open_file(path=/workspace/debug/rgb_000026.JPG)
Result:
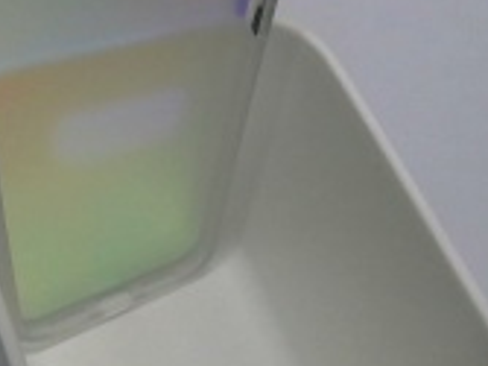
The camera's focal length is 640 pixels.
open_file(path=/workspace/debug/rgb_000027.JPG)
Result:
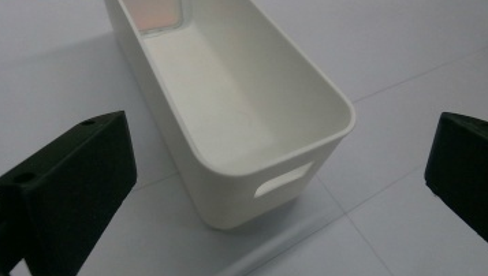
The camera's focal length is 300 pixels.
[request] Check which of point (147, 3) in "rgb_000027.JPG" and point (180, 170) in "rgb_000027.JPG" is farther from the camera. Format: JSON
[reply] {"estimate": "point (147, 3) in \"rgb_000027.JPG\""}
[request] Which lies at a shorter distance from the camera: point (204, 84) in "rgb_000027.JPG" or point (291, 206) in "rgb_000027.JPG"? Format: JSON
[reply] {"estimate": "point (291, 206) in \"rgb_000027.JPG\""}
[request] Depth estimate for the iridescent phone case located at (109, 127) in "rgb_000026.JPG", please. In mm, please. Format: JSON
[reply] {"estimate_mm": 166}
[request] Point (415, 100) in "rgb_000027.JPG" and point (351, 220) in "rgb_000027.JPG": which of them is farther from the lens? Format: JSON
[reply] {"estimate": "point (415, 100) in \"rgb_000027.JPG\""}
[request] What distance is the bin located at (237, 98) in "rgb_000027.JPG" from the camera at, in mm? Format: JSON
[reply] {"estimate_mm": 294}
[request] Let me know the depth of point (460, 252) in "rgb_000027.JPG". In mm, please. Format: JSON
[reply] {"estimate_mm": 225}
